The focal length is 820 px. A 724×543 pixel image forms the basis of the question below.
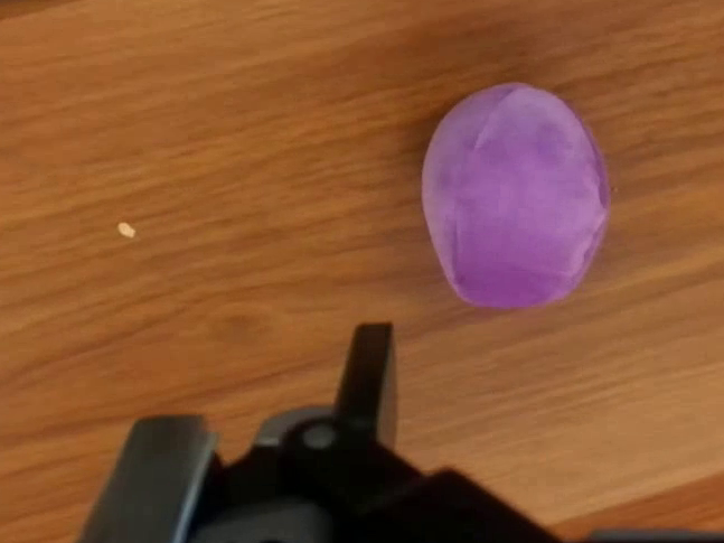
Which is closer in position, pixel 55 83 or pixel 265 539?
pixel 265 539

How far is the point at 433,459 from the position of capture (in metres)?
0.323

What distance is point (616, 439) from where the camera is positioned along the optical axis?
321 mm

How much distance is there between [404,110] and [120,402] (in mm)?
147

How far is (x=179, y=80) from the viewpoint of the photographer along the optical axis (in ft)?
0.870

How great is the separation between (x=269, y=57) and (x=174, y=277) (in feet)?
0.270

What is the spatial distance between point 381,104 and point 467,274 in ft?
0.229

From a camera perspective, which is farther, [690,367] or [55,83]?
[690,367]

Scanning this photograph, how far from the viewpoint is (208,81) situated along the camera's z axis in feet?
0.870

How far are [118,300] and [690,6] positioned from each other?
215mm

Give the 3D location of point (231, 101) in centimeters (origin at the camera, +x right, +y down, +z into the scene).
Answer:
(-4.0, -5.4, 26.8)

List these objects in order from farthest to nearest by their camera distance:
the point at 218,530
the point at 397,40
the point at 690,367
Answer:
the point at 690,367
the point at 397,40
the point at 218,530

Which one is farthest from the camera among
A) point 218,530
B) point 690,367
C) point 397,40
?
point 690,367

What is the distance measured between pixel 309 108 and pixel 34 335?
124mm

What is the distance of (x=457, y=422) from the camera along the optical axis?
317 millimetres

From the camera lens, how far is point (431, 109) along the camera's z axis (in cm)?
26.8

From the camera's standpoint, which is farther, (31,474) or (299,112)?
(31,474)

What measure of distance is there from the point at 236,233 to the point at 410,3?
3.75 inches

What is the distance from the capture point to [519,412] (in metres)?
0.316

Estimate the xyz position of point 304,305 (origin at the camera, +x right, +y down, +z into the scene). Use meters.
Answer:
(-0.019, 0.012, 0.296)

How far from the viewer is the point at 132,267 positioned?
29.0 centimetres

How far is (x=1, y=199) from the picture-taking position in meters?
0.280

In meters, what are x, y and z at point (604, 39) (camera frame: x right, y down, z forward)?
(0.079, -0.076, 0.259)
